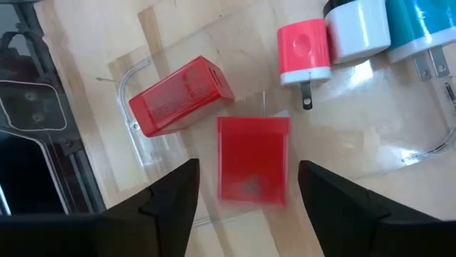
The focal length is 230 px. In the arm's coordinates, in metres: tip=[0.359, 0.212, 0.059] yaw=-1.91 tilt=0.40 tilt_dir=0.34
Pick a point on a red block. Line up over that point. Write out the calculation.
Red block: at (252, 160)
Going straight down, the gripper lands at: (259, 157)
Offset right in the picture: about -0.004 m
Offset up in the picture: about -0.003 m
Picture right, in the arm's axes = (cos(yaw), sin(yaw)) = (cos(-1.91), sin(-1.91)) = (-0.333, -0.943)
Picture up, in the arm's axes = (-sin(yaw), cos(yaw)) = (0.943, -0.333)
Move = offset right * picture right + offset up * picture up = -0.004 * (-0.333, -0.943) + (-0.003) * (0.943, -0.333) = (-0.001, 0.005) m
Target = tip + move = (0.359, 0.212) + (-0.001, 0.005) = (0.358, 0.217) m
Distance to move = sqrt((-0.001)^2 + 0.005^2) = 0.005 m
Lined up already (within 0.02 m)? 0.005 < 0.02, so yes
